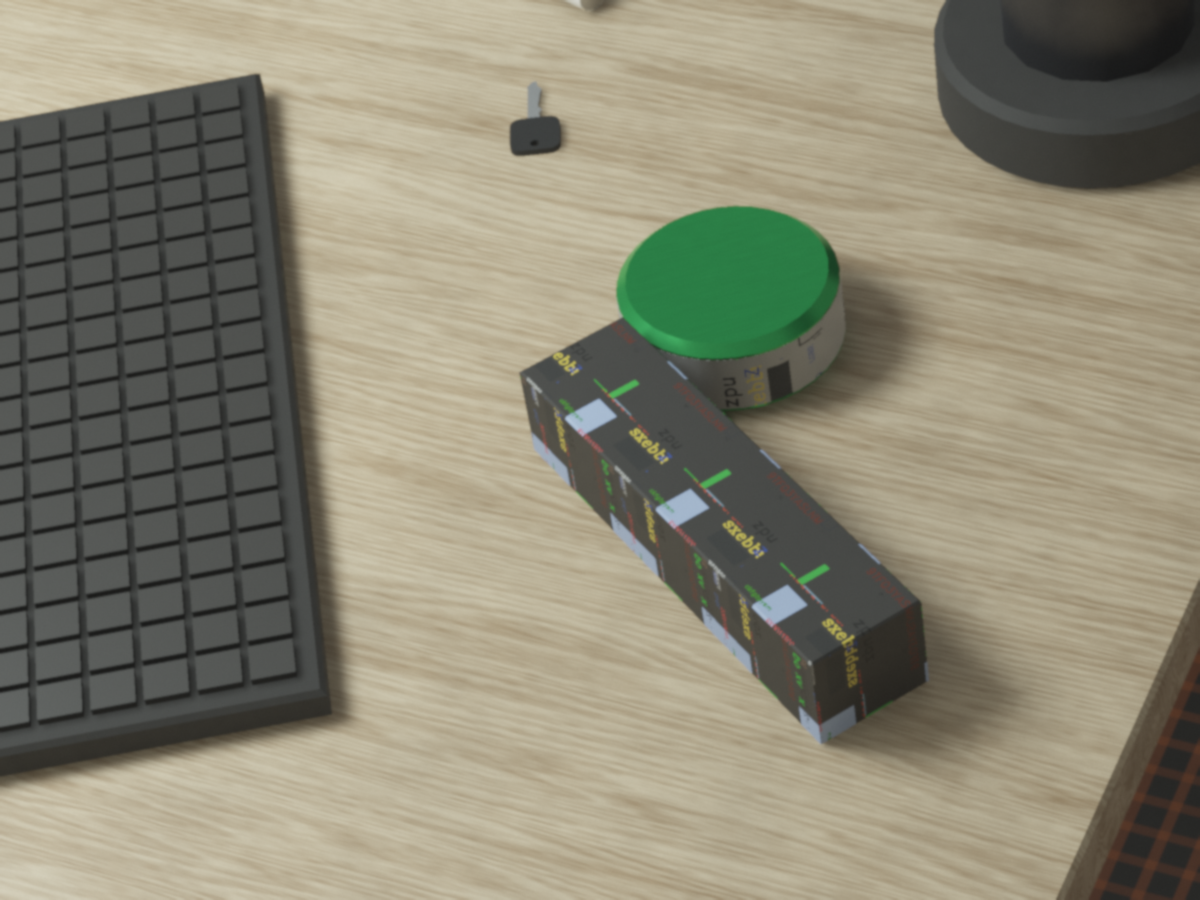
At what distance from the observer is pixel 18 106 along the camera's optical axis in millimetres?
1525

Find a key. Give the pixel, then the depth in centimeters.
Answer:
[535, 129], 146.4 centimeters

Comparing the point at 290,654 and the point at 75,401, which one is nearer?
the point at 290,654

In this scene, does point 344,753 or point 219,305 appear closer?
point 344,753

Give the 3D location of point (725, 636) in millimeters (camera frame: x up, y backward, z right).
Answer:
(-65, -1246, 44)

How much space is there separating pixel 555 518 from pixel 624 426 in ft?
0.170

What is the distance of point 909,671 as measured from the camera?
1.218 m

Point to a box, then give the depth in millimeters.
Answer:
(727, 530), 1234 millimeters

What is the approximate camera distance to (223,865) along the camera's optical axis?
121.0 centimetres

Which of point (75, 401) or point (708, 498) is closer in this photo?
point (708, 498)

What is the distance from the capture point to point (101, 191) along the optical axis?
1.451 meters

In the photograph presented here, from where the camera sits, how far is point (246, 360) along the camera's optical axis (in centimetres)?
136.5

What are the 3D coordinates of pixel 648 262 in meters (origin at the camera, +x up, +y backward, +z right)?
(0.071, -1.349, 0.018)

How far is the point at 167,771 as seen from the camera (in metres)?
1.244

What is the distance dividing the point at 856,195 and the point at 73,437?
323 mm

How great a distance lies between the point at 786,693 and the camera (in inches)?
47.99

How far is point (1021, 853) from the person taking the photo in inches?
46.08

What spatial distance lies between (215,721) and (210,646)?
1.18 inches

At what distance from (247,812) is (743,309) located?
26.7 cm
